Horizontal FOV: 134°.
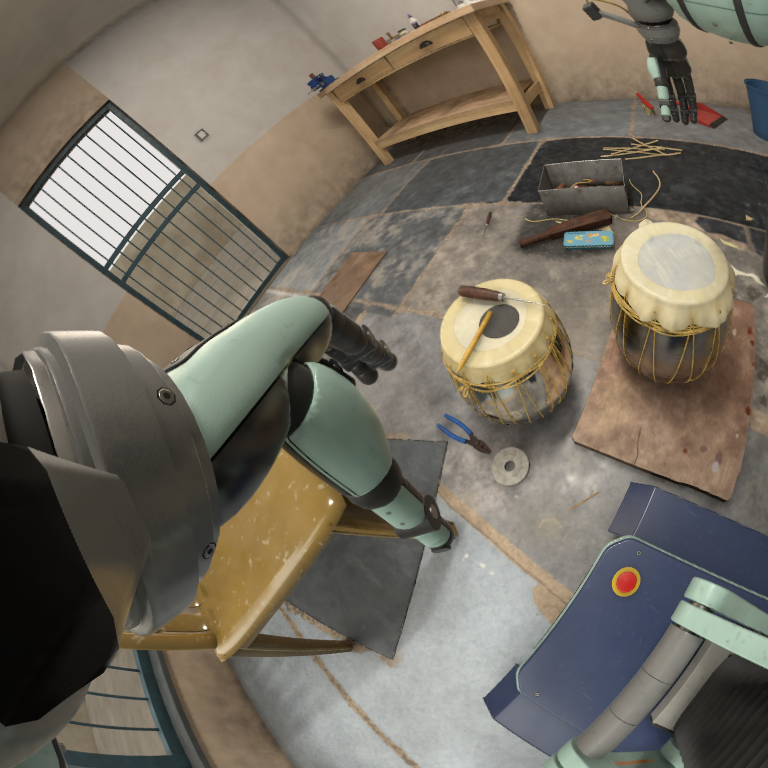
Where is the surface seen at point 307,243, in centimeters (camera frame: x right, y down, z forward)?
(-60.8, -111.7, 239.2)

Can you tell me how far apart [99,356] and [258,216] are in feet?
8.61

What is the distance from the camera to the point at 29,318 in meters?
1.23

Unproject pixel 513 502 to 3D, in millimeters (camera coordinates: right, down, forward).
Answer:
(303, 277, 690)

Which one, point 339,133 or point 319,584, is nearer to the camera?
point 319,584

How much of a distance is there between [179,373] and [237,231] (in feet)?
23.73

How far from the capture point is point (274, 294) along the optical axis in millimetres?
2228

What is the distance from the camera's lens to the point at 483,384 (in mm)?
595

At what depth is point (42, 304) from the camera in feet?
4.19

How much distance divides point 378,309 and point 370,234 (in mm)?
717

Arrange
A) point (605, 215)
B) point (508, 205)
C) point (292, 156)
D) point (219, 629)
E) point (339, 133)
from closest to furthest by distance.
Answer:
point (219, 629) < point (605, 215) < point (508, 205) < point (292, 156) < point (339, 133)

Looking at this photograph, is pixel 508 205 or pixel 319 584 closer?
pixel 319 584

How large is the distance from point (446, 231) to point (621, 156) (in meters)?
0.95

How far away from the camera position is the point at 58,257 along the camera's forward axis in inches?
50.04

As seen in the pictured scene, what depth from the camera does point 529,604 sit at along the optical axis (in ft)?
1.79

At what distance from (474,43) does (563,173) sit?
1.55 meters

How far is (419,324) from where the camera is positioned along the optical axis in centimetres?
117.0

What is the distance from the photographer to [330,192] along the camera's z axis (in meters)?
2.44

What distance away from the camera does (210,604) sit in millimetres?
481

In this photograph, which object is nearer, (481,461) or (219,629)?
(219,629)

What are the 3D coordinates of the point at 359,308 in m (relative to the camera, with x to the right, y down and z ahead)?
(-0.111, -0.342, 1.453)

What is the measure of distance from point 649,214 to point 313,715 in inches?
77.90

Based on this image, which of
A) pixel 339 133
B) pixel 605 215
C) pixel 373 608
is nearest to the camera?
pixel 373 608
